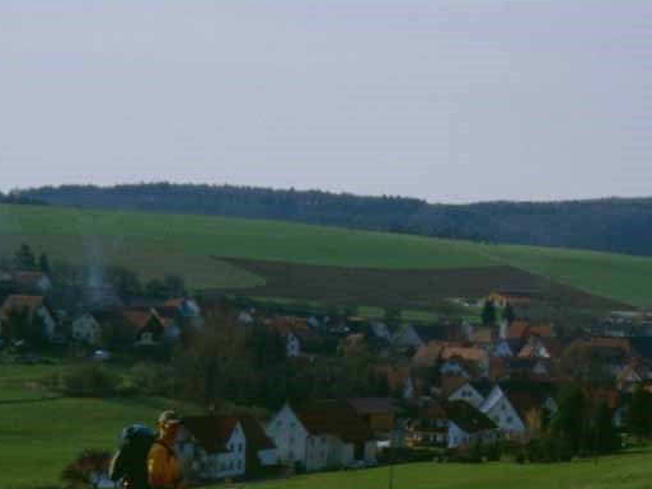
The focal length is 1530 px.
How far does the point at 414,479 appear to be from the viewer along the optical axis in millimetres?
68817

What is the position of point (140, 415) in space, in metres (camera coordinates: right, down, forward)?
(-9.46, 8.83, 79.90)

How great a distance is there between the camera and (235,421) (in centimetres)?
7758

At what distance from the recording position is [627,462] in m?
69.2

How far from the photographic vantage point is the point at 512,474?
6888 centimetres

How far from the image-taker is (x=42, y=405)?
8094 centimetres

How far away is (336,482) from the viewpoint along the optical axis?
6915 centimetres

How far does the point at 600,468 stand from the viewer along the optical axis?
6826cm

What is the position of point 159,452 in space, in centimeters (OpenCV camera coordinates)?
(-165, 208, 1545)

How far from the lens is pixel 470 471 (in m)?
71.8

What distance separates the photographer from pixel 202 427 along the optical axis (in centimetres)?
7453

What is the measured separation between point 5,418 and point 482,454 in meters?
23.8

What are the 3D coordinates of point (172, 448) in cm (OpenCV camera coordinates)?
(-155, 209, 1580)
